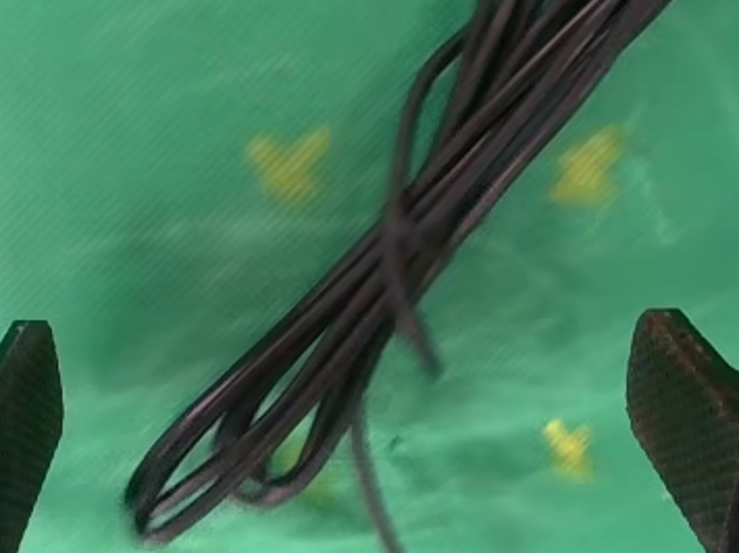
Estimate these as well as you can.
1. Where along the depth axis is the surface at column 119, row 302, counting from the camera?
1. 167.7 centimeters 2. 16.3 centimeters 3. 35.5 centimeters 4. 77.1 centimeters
2
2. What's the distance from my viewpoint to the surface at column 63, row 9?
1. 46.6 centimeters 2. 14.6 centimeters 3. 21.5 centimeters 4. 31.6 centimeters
2
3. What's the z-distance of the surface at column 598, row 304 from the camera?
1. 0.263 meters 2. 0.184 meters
2
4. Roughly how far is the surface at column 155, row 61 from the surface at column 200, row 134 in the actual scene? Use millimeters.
15 millimeters
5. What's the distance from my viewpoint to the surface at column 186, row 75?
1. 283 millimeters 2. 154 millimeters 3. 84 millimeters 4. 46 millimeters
2
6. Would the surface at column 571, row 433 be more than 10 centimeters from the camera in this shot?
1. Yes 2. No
1
